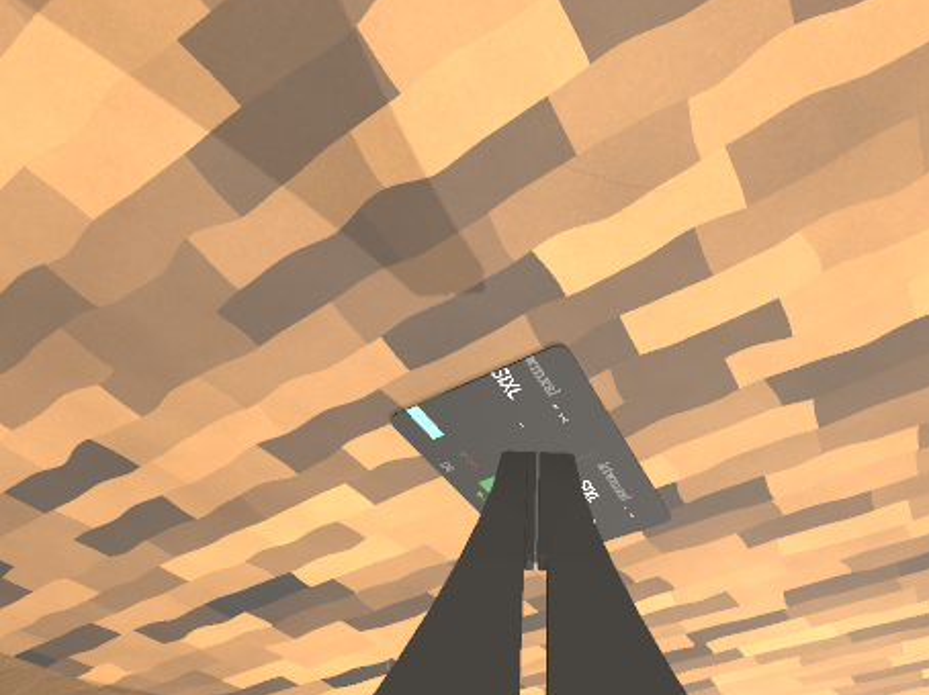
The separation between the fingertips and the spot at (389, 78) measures 0.081 metres.
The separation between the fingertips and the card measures 0.028 metres.
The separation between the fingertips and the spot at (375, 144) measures 0.073 metres.
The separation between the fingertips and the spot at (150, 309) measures 0.096 metres.
